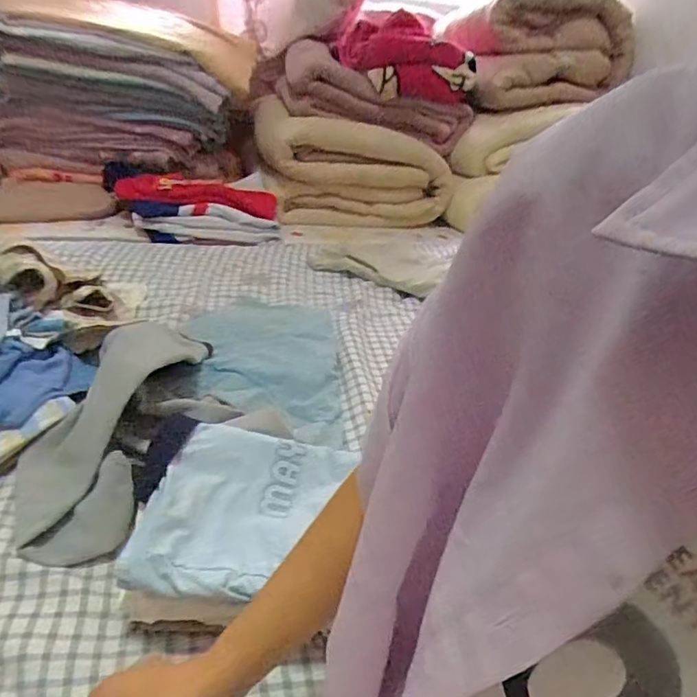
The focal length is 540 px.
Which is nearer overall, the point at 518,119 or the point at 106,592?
the point at 106,592

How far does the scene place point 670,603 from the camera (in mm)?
166

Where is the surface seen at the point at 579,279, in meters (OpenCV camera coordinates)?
(0.080, -0.024, 0.186)

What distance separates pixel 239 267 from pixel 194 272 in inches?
3.44

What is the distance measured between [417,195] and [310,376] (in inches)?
34.99

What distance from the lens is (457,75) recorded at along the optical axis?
4.703 ft

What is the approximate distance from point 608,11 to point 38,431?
5.638 ft

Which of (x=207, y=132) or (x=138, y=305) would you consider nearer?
(x=138, y=305)

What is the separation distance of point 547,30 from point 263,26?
2.807 ft

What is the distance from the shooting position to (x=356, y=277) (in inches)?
43.17

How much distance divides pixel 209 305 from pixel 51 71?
2.645ft

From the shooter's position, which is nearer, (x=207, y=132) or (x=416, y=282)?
(x=416, y=282)

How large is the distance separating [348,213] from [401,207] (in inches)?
6.10

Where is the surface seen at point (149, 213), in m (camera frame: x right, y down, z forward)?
(-0.462, -0.312, 1.251)

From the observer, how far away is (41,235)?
116.6 cm

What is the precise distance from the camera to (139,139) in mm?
1459

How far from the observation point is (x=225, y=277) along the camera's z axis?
105.2 cm

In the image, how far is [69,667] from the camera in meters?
0.43

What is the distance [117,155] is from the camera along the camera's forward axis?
57.60 inches

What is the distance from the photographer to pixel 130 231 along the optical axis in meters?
1.23

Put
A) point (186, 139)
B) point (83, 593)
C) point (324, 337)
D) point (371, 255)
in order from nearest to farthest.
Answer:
point (83, 593) → point (324, 337) → point (371, 255) → point (186, 139)

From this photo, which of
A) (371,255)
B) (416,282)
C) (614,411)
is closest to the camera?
(614,411)

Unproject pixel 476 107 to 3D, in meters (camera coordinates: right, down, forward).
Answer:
(0.324, -0.608, 1.359)
